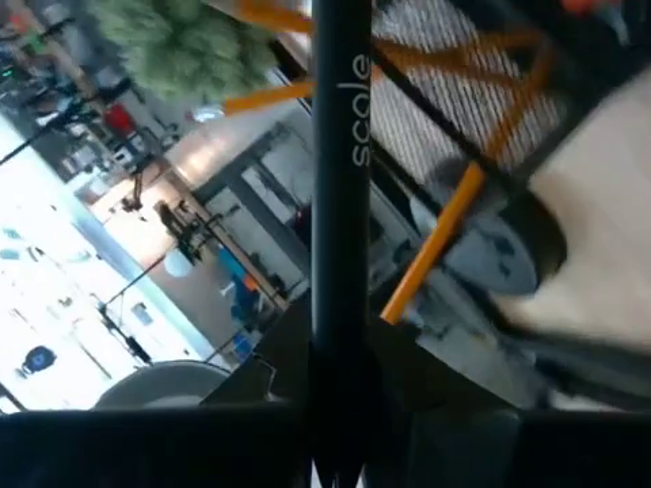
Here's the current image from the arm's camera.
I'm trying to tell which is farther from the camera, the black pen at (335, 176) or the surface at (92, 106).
The surface at (92, 106).
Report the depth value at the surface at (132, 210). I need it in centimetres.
Approximately 345.7 centimetres.
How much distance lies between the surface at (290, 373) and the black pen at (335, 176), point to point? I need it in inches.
My estimate is 1.3 inches.
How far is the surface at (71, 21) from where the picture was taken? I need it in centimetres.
That's 324.2 centimetres.
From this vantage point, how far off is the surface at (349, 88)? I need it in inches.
Somewhere near 2.8 inches.
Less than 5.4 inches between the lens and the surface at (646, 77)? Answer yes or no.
no
